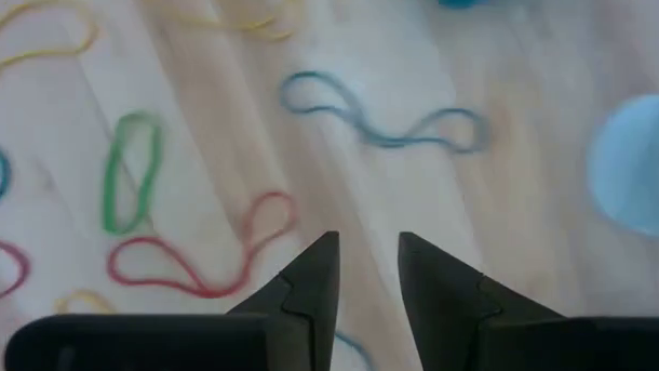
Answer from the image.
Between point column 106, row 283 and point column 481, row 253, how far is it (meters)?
0.26

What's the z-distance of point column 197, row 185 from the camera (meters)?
0.23

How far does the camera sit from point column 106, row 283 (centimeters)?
22

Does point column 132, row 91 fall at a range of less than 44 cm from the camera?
yep

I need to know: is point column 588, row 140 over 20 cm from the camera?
yep

